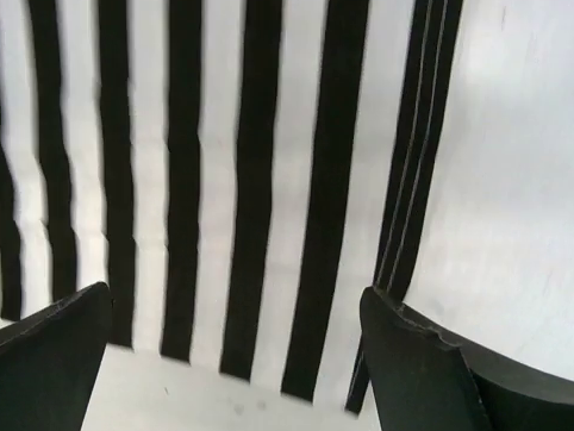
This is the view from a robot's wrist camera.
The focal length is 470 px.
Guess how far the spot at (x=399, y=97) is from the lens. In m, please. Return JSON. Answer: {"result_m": 0.220}
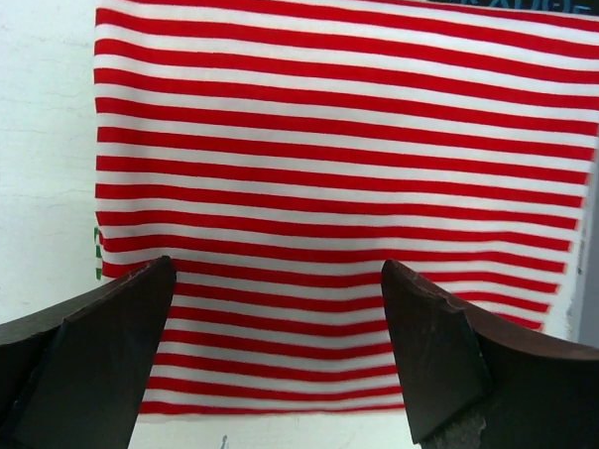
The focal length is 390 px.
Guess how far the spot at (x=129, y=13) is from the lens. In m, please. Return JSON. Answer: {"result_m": 0.171}
